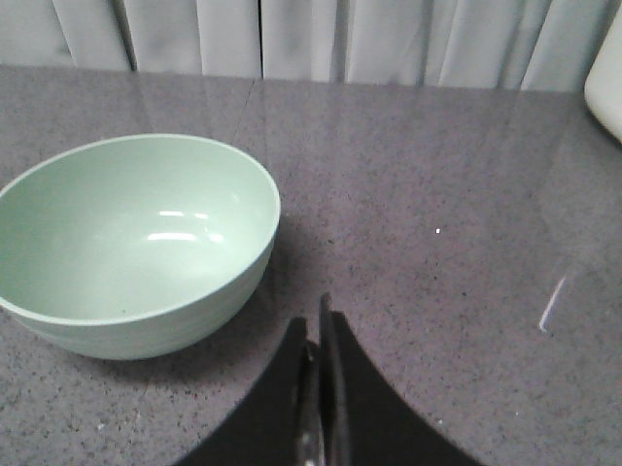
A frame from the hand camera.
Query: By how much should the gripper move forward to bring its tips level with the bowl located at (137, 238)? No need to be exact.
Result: 11 in.
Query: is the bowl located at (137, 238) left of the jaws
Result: yep
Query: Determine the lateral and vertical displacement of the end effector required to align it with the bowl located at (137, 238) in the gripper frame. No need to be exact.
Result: Left by 6 in; down by 3 in.
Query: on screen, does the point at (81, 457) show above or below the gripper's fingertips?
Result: Below.
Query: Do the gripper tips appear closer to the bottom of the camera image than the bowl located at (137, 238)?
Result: Yep.
